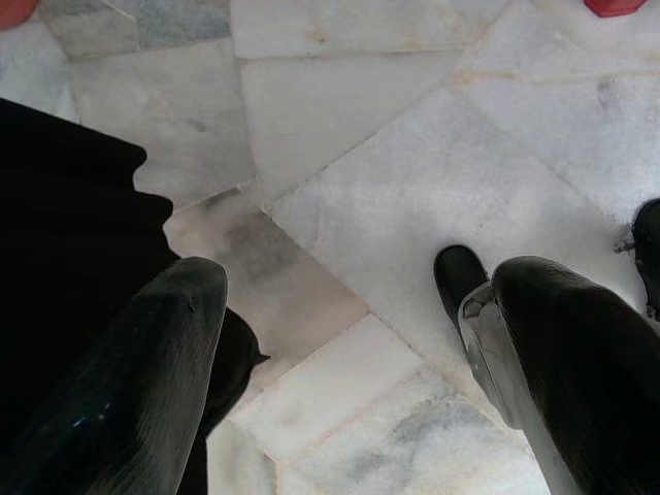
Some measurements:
Depth check: which is nearer the camera, pixel (491, 164) or pixel (153, 74)? Between pixel (491, 164) and pixel (153, 74), the one that comes first in depth is pixel (491, 164).
Please report the distance between the lens and the floor at pixel (411, 155). Relative to the camera, the floor at pixel (411, 155) sits at a depth of 0.627 meters.
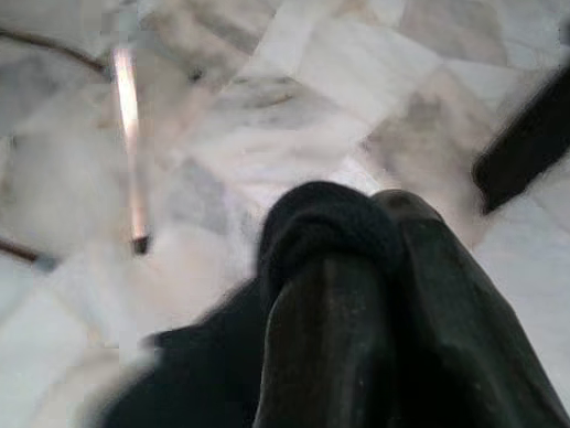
Depth check: which is nearer the camera, the cloth at pixel (322, 225) or pixel (240, 6)? Between the cloth at pixel (322, 225) and pixel (240, 6), the one that comes first in depth is the cloth at pixel (322, 225).
Please report the distance between the lens and pixel (550, 234). Relative to the camera, pixel (550, 234) sits at a depth of 0.841 meters.
